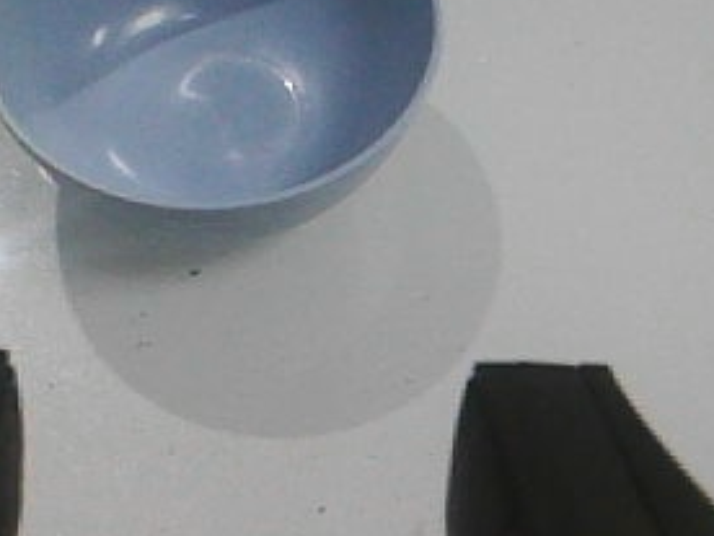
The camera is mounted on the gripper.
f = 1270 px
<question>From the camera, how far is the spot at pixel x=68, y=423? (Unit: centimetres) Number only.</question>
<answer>35.6</answer>
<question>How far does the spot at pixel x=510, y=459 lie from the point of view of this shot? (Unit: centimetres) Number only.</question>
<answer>10.1</answer>
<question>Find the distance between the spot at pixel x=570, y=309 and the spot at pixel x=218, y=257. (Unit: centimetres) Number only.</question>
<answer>10.5</answer>
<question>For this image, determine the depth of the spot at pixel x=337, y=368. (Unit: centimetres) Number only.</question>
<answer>36.9</answer>
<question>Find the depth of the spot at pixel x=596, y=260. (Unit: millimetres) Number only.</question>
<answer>391</answer>
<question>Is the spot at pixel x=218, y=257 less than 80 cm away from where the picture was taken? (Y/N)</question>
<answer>Y</answer>
